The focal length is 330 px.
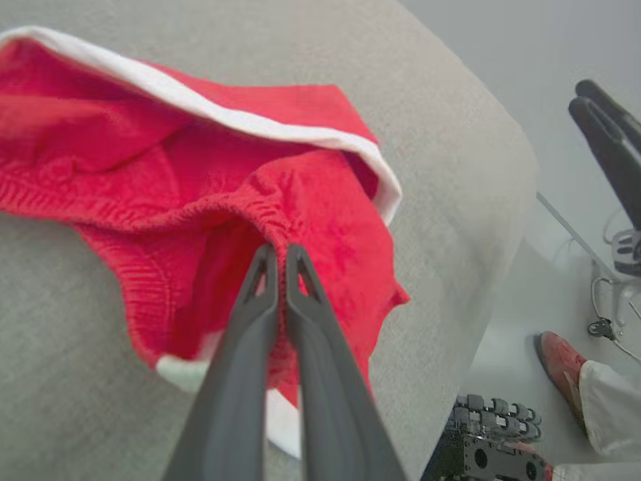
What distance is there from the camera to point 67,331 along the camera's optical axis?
13.2 centimetres

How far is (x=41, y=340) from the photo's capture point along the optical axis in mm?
126

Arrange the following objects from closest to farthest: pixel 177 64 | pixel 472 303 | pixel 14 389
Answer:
pixel 14 389 < pixel 177 64 < pixel 472 303

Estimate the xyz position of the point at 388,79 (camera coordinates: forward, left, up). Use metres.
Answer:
(0.349, -0.073, 0.172)

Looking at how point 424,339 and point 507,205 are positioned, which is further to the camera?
point 507,205

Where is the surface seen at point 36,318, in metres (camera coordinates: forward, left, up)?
(0.127, 0.121, -0.034)

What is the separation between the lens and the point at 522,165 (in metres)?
0.433

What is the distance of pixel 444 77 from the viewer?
1.387 feet

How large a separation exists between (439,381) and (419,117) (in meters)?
0.253

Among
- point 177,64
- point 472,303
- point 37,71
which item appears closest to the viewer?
point 37,71

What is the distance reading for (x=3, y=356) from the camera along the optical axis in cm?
11.8

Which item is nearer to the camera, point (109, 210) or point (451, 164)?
point (109, 210)

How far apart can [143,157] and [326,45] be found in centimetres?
23.7

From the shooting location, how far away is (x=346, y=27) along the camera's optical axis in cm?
35.8

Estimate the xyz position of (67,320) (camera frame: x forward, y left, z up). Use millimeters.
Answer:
(133, 111, -35)

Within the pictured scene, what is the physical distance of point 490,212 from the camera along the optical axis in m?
0.348

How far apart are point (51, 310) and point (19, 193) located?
0.053m

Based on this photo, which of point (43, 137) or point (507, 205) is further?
point (507, 205)

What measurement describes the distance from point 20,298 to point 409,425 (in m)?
0.222

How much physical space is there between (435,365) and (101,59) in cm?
26.8

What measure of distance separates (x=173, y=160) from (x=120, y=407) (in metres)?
0.125

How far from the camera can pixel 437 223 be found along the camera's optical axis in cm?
29.4

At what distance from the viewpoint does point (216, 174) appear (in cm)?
17.8
